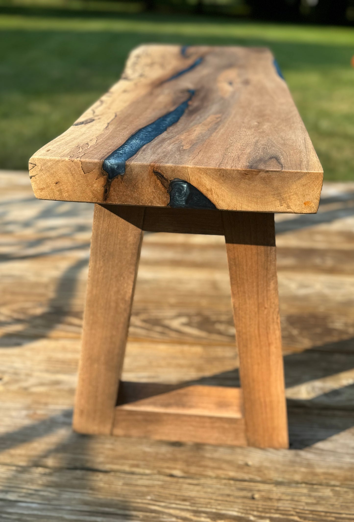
**30 millimetres wide hole, the bench leg at (258, 324) pass or not
(yes/no)**
no

**Length of the bench leg at (258, 324)? No need to be exact. Say it as you would aloud.**
three hundred forty-four millimetres

**Can you estimate how far the bench leg at (258, 324) is from the live edge slab top at (188, 136)? No need to be exact. Say it as you would aloud.**
three hundred millimetres

